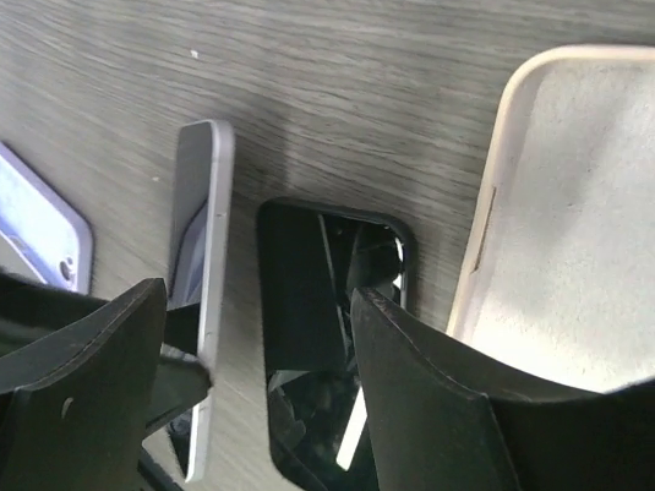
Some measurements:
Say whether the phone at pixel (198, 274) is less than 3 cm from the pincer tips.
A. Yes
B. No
B
